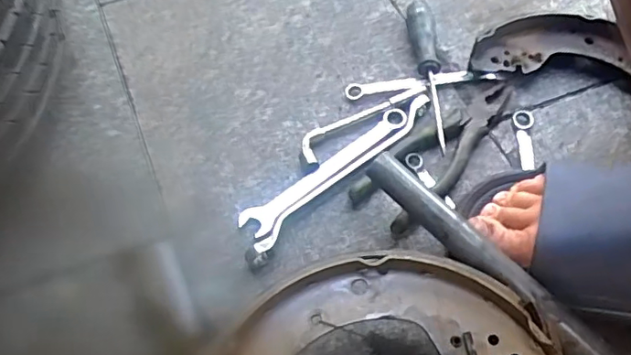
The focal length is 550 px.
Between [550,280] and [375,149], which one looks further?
[375,149]

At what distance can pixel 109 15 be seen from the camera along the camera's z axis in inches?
23.19

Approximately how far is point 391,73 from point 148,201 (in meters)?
0.268

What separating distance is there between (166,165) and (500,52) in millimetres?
340

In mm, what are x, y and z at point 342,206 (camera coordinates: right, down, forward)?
(23, 25, 477)

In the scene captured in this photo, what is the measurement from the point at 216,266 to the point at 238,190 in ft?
0.234

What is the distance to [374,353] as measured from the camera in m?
0.410

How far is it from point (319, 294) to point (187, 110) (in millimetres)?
247

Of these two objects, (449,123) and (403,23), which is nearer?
(449,123)

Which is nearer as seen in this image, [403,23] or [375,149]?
[375,149]

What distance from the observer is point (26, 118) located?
1.407 feet

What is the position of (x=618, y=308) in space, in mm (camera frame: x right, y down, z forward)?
(225, 97, 412)

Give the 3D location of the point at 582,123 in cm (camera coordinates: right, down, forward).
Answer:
(25.5, -5.1, 53.0)

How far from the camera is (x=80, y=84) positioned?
537 millimetres

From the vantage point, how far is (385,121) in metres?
0.520

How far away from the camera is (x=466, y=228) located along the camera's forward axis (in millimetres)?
406

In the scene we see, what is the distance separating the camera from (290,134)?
51.5 cm

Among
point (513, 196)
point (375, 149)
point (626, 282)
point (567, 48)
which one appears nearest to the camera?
point (626, 282)

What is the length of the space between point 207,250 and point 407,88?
0.247 meters

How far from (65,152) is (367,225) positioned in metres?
0.274

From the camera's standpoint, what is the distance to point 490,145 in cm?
51.6

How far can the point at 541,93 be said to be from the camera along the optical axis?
551 mm

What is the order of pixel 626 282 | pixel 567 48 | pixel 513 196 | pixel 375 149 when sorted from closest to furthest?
pixel 626 282, pixel 513 196, pixel 375 149, pixel 567 48
